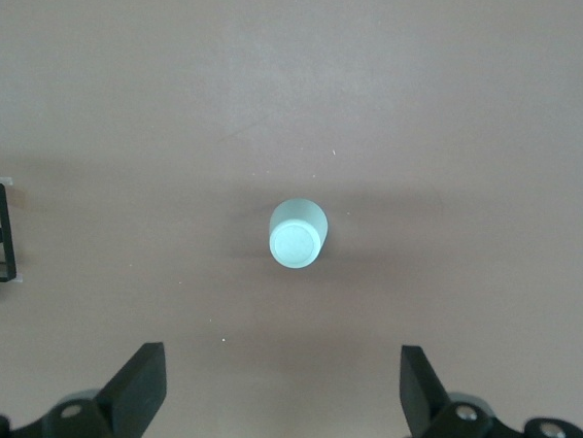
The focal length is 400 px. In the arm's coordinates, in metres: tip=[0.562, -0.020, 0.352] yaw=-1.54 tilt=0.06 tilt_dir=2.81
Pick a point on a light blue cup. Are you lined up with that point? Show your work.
Light blue cup: at (298, 223)
Where the gripper would land: (306, 221)
Offset right in the image ≈ -0.009 m
Offset up in the image ≈ -0.002 m
Image right, in the arm's axes = (cos(yaw), sin(yaw)) = (cos(-1.54), sin(-1.54)) = (0.031, -1.000)
Image up, in the arm's axes = (-sin(yaw), cos(yaw)) = (1.000, 0.031)
Move = offset right * image right + offset up * image up = -0.009 * (0.031, -1.000) + (-0.002) * (1.000, 0.031) = (-0.002, 0.009) m
New position = tip + move = (0.562, -0.020) + (-0.002, 0.009) = (0.560, -0.011) m
Distance to move = sqrt((-0.002)^2 + 0.009^2) = 0.009 m
Lined up (within 0.02 m)? 0.009 < 0.02, so yes
